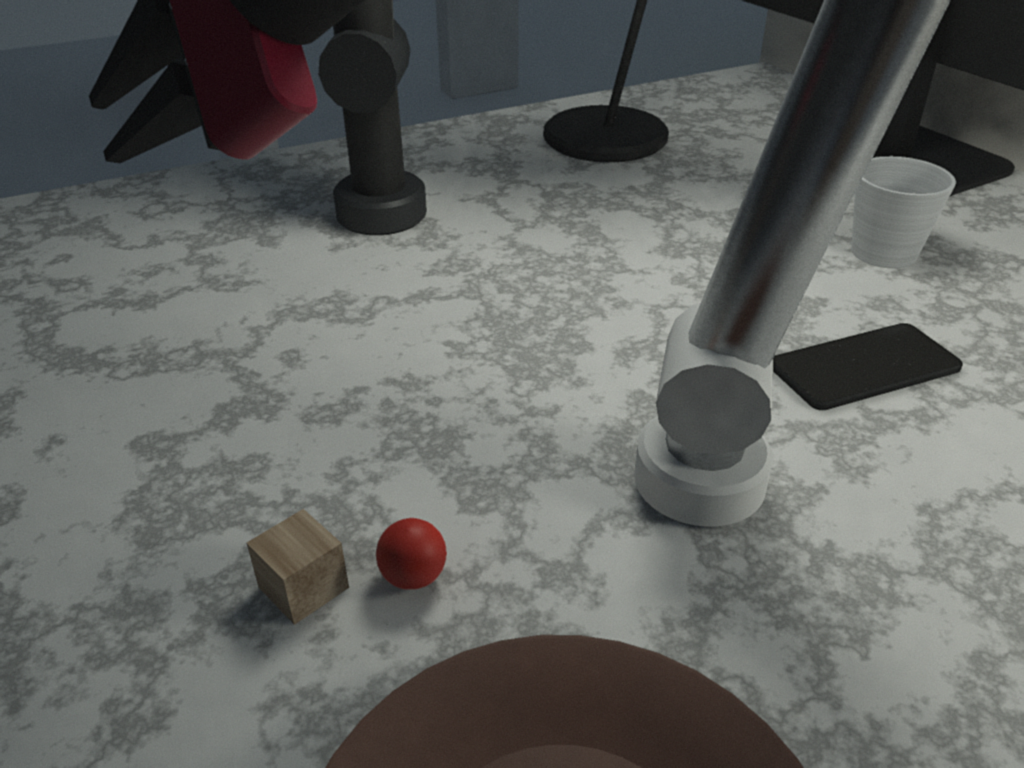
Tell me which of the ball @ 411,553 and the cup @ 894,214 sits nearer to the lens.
ball

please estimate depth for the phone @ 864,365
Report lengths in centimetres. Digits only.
69.6

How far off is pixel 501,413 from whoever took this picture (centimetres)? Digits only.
66.4

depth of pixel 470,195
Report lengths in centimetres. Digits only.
96.8

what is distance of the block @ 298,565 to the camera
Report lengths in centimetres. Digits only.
49.5

